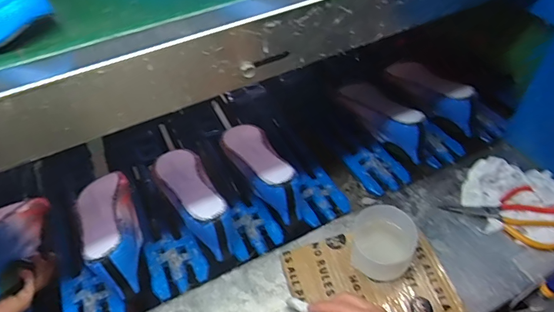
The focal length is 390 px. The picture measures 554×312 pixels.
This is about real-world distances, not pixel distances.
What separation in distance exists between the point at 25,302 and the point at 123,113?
1.357ft

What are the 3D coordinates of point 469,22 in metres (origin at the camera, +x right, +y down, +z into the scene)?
(0.372, -0.259, 0.754)

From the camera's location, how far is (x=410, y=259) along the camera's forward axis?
605mm

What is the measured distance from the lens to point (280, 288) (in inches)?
23.90

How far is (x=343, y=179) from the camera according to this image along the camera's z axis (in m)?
0.905

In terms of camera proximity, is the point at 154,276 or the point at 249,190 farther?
the point at 249,190

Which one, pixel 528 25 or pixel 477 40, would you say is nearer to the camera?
pixel 528 25

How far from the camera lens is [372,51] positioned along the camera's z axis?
929mm

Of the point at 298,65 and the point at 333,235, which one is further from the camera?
the point at 333,235

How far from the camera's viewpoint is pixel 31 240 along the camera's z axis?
0.652 meters

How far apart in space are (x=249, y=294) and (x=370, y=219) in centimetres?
22.4

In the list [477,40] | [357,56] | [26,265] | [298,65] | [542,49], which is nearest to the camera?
[298,65]

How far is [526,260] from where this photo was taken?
619 mm

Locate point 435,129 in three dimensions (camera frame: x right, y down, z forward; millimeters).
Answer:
(349, -59, 859)

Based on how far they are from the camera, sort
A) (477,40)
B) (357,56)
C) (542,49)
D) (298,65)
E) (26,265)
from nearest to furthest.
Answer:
(298,65)
(26,265)
(542,49)
(477,40)
(357,56)

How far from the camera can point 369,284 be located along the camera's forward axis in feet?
1.956

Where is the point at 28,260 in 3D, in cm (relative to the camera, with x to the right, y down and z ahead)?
(-39.0, 16.4, 62.7)

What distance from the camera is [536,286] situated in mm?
586

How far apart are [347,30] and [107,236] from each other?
1.548 feet

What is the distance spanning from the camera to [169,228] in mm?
734

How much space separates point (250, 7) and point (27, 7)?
0.209 m

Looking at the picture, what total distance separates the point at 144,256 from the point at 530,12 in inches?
29.37

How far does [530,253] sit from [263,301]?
43.4 centimetres
